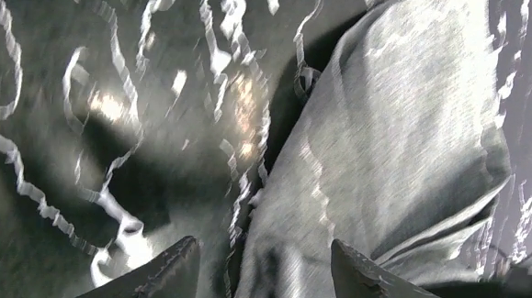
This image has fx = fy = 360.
[request] What lateral offset separates the cloth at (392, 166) from the gripper's fingertips?
1. right 8.3 centimeters
2. left 8.3 centimeters
[reply] 1.
